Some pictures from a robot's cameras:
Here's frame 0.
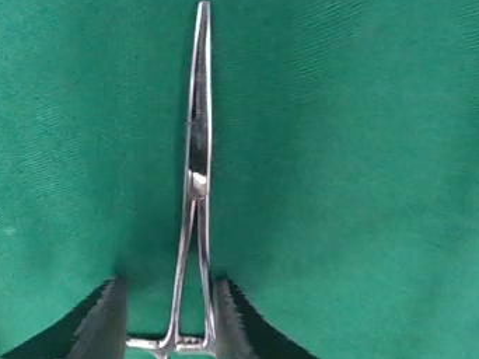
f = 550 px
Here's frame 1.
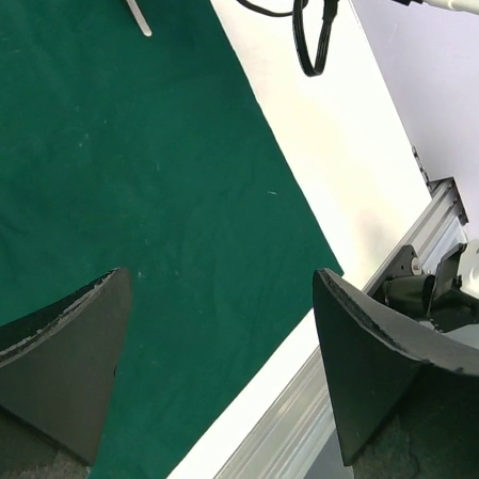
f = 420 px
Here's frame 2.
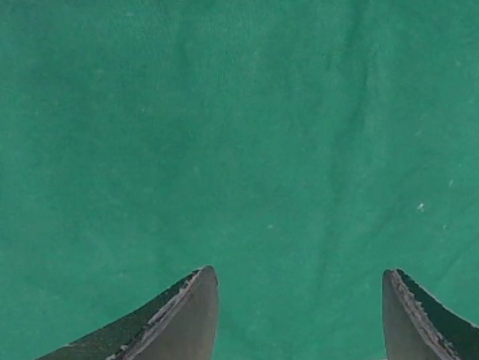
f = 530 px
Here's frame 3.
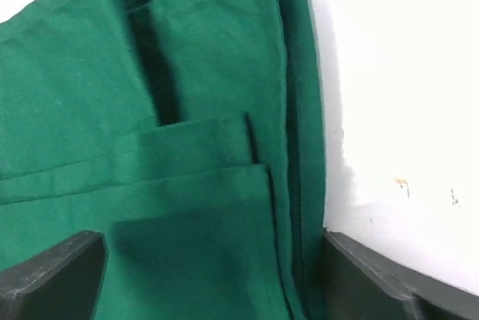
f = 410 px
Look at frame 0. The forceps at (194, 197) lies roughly 31 millimeters from the fingertips.
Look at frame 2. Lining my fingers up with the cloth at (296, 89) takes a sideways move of 11 millimeters left.
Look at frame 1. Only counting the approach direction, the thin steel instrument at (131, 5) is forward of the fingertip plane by 322 millimeters.
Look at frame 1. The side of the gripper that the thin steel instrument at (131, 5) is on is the left.
